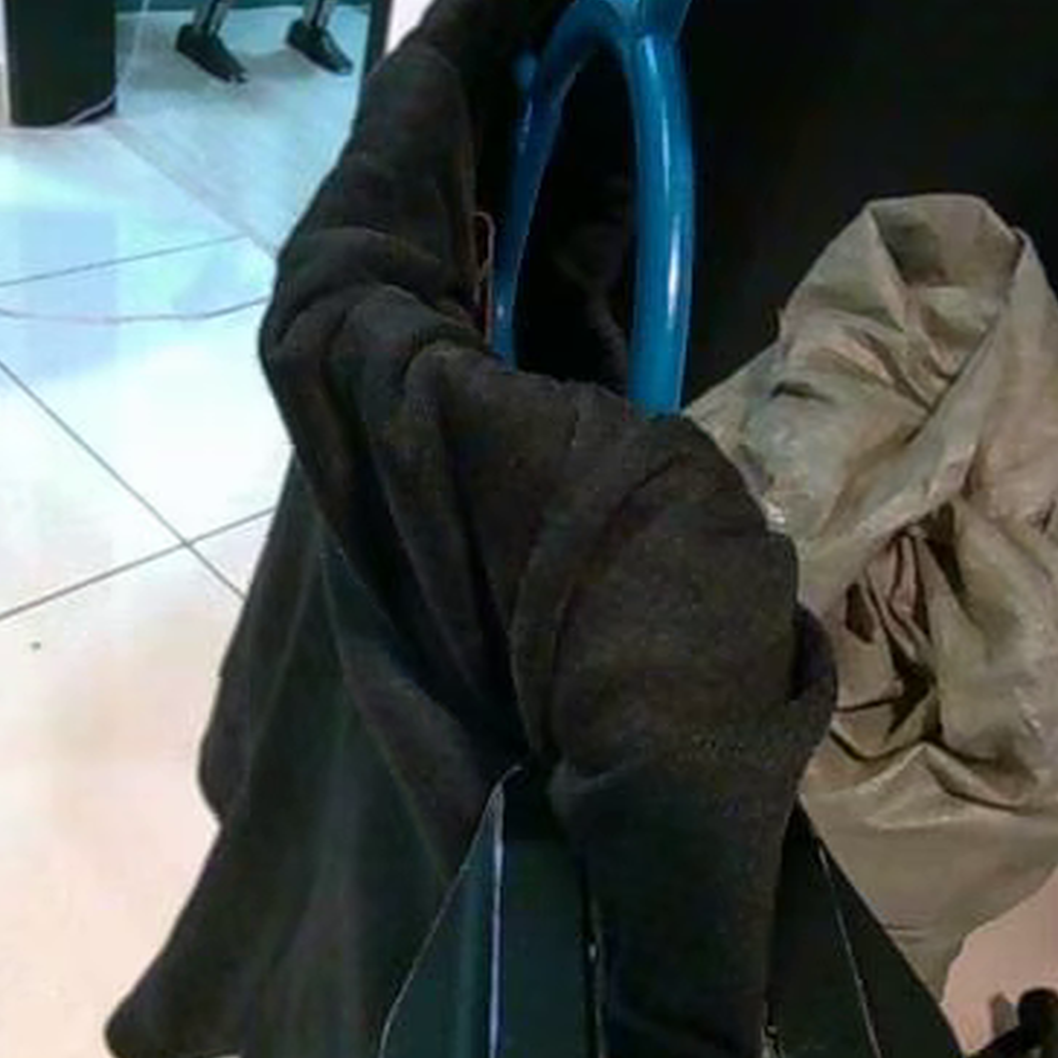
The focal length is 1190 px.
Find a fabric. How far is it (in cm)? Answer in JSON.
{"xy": [925, 434], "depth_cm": 83.0}
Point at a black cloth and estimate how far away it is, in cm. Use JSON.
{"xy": [513, 574], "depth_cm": 9.1}
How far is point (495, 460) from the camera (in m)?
0.092
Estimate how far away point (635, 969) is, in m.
0.071
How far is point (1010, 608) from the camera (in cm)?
79.1
